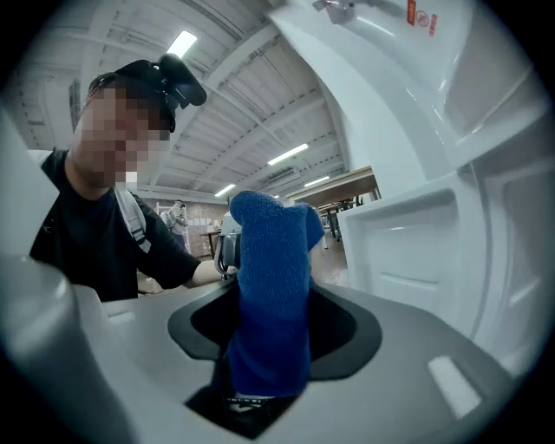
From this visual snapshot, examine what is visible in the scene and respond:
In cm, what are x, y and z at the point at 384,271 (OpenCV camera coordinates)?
(25.8, 12.2, 25.1)

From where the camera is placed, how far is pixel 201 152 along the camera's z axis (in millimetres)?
3082

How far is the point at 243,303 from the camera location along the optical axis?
74 mm

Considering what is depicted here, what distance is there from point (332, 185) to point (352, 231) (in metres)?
1.00

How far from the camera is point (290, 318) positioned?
70 mm

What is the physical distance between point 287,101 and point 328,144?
200.2 centimetres

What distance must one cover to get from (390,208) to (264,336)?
0.930ft

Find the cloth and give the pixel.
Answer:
(270, 295)

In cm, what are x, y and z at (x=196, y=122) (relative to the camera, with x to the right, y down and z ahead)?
(-172.0, -210.1, 215.6)

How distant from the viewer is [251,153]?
3555mm

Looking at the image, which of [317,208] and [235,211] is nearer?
[235,211]

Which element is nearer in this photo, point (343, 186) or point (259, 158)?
point (343, 186)

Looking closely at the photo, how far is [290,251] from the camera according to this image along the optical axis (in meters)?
0.07

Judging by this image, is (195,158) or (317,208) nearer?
(317,208)

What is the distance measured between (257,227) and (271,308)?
50 mm

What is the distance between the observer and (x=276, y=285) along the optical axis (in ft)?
0.24

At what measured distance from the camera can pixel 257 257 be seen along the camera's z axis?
0.246ft

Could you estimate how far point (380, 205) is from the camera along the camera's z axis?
0.710ft
